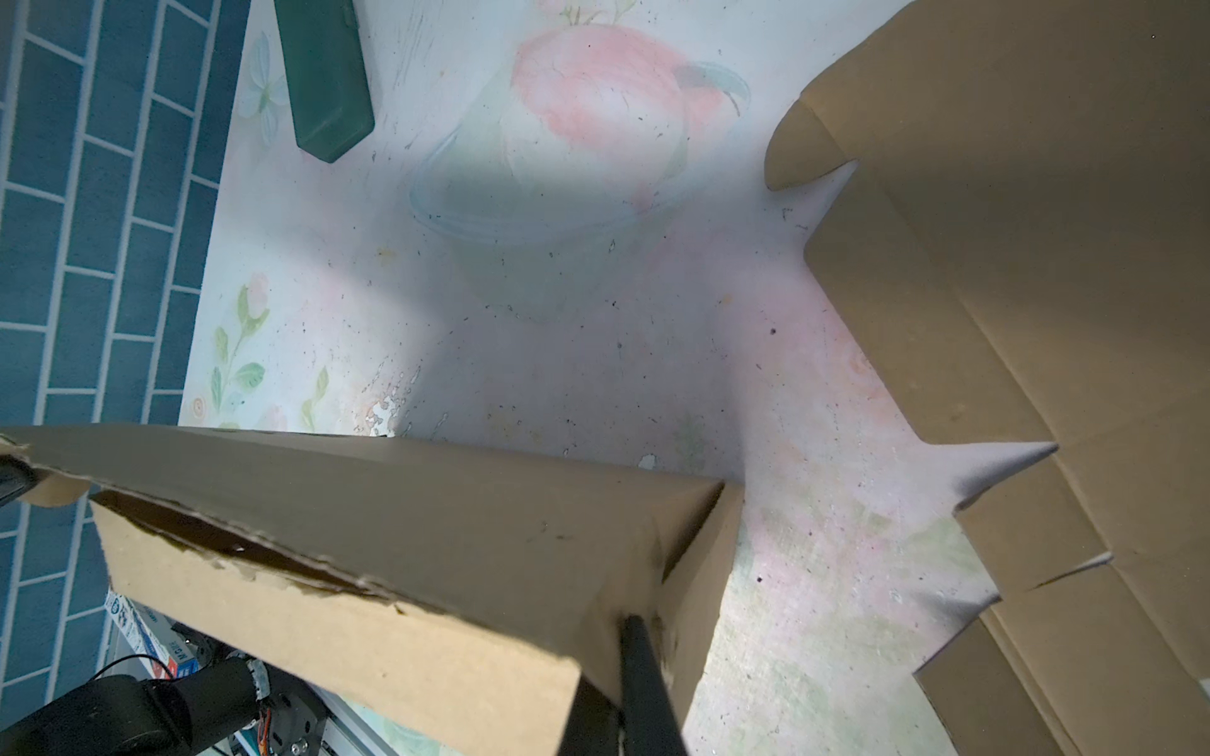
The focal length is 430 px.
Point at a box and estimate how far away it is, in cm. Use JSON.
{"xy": [1010, 242], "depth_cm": 20.2}
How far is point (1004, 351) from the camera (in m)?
0.202
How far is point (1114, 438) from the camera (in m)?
0.188
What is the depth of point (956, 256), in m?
0.210
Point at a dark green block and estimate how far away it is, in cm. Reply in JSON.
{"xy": [317, 24], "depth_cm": 37.1}
